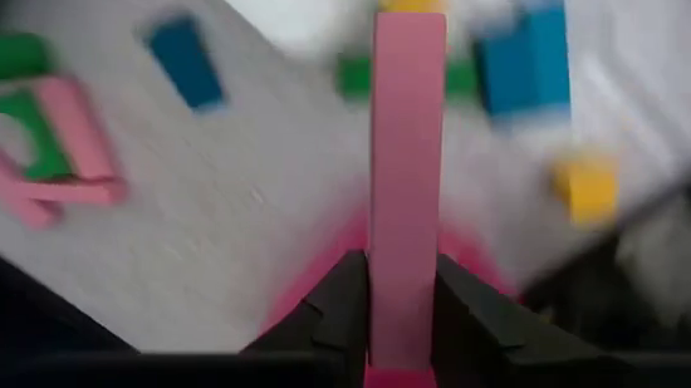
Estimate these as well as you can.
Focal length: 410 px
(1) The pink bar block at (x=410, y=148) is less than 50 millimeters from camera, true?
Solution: No.
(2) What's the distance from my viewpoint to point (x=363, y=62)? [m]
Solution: 0.265 meters.
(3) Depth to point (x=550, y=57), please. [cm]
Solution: 24.3 centimeters.
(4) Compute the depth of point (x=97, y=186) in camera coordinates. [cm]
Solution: 31.2 centimeters.
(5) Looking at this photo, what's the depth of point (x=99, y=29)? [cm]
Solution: 29.0 centimeters.
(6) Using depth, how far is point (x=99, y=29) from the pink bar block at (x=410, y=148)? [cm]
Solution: 29.7 centimeters.
